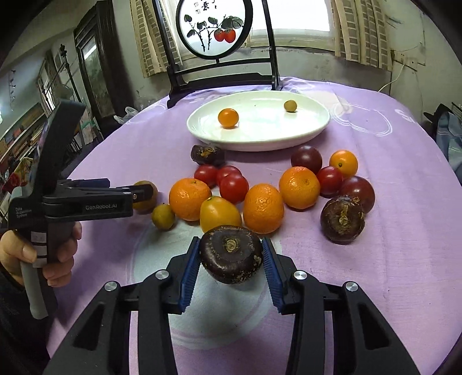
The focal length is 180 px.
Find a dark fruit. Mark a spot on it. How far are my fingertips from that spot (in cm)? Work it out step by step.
Where the fingertips would meet: pixel (233, 245), depth ≈ 12.9 cm
Dark fruit: pixel (231, 257), depth ≈ 10.2 cm
Ahead = object depth - fingertip depth = 10.2 - 12.9 = -2.7 cm
Right of the fingertips ≈ -0.2 cm
Down from the fingertips ≈ 0.0 cm
Straight-line distance = √(ahead² + right² + down²) = √((-2.7)² + (-0.2)² + 0.0²) = 2.7 cm
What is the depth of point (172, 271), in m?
0.081
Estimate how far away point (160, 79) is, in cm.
114.4
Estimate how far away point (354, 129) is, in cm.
25.0
